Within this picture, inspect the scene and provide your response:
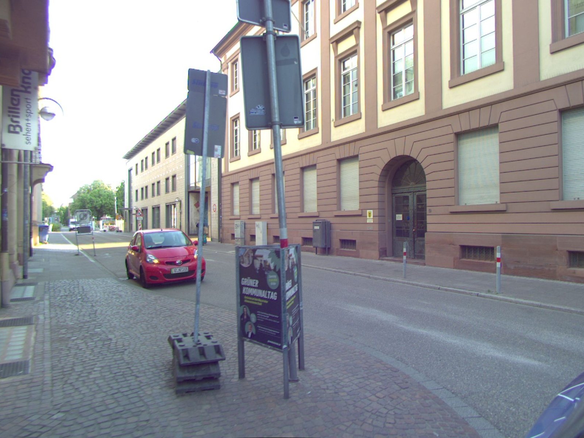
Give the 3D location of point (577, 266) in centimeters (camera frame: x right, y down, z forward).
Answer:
(675, 108, 887)

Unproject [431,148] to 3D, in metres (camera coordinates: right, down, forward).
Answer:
(4.53, -2.23, 11.99)

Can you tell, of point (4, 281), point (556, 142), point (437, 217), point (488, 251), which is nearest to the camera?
point (4, 281)

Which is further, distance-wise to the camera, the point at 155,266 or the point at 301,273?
the point at 301,273

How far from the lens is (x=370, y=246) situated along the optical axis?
1415 cm

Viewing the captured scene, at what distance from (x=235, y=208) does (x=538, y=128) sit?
1831 cm

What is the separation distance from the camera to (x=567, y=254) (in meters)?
9.00

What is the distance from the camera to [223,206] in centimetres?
2560

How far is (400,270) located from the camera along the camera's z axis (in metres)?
11.1

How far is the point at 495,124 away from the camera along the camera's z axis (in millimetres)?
10568

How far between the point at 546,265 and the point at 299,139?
11.7m

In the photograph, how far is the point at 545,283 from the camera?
8.56m

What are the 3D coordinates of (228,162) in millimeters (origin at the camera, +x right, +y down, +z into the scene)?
(-4413, -3748, 24963)

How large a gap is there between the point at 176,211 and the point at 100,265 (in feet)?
73.7

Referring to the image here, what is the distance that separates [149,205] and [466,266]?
4007 cm

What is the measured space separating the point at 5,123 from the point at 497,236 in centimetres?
1160

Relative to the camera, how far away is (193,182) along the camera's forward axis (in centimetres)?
3134

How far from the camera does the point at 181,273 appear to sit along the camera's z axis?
29.8ft

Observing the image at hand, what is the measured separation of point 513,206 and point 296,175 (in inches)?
400

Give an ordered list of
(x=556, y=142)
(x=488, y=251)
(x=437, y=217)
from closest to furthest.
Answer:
(x=556, y=142)
(x=488, y=251)
(x=437, y=217)

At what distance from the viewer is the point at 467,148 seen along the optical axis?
1126cm

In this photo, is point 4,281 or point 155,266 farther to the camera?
point 155,266
